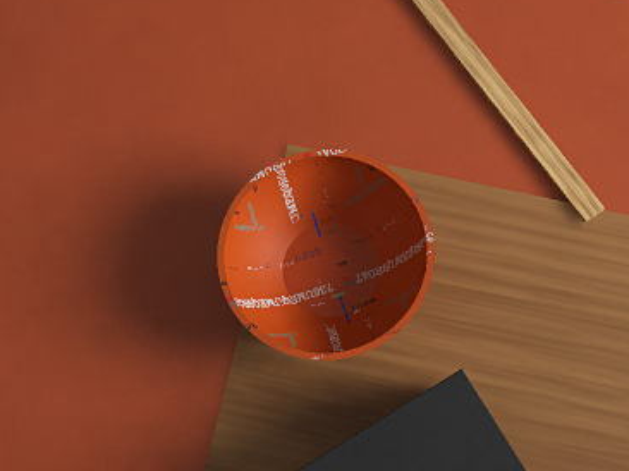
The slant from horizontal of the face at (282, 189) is 59°.
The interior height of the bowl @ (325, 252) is 3.8 cm.
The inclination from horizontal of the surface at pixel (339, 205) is 47°.
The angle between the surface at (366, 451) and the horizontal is 0°.
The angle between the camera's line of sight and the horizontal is 75°.
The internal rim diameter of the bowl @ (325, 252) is 10.0 cm.
